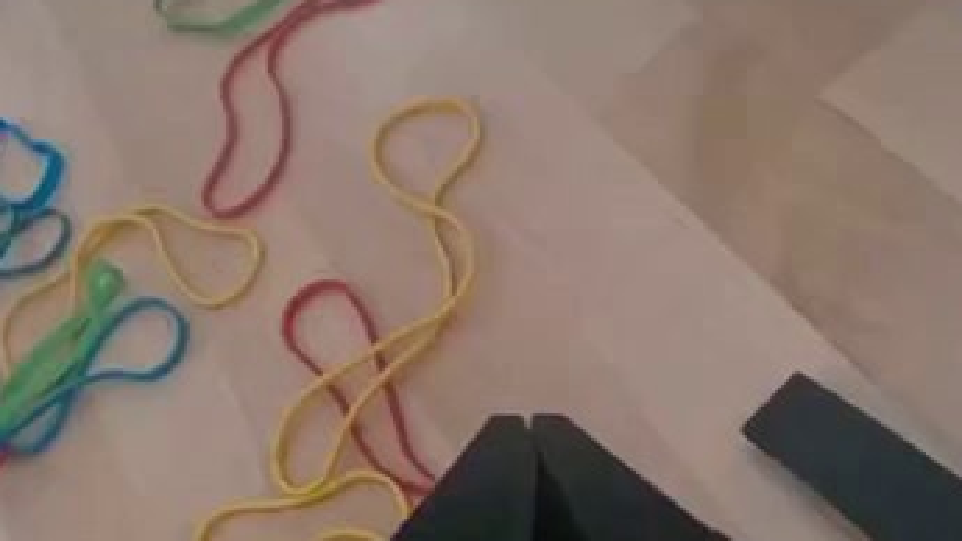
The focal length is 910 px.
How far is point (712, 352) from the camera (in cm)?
23.2
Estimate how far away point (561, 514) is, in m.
0.085
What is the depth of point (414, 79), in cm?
31.8
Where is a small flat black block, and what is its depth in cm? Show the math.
Pixel: (893, 492)
Edges: (860, 527), (922, 452)
Apparent size = √((922 − 860)² + (527 − 452)²) = 97 px
Real size ≈ 2.0 cm
Distance from the camera = focal length × real size ÷ apparent size = 910 × 2.0 ÷ 97 = 18.8 cm
